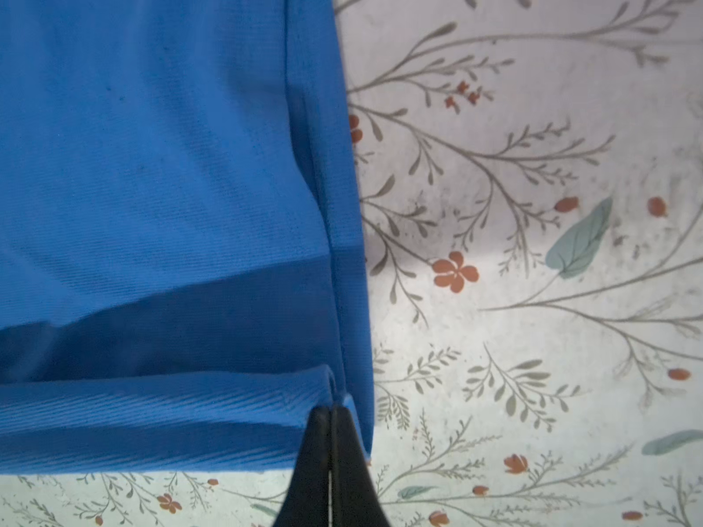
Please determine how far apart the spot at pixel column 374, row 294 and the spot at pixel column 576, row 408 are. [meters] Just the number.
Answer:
0.109
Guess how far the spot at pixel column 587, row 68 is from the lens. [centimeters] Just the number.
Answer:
11.1
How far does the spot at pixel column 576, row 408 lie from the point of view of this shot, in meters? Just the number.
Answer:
0.149
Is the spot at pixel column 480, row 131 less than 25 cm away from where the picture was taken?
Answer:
Yes
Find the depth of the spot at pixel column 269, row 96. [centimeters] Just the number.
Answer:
11.9
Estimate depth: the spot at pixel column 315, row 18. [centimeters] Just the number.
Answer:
11.2
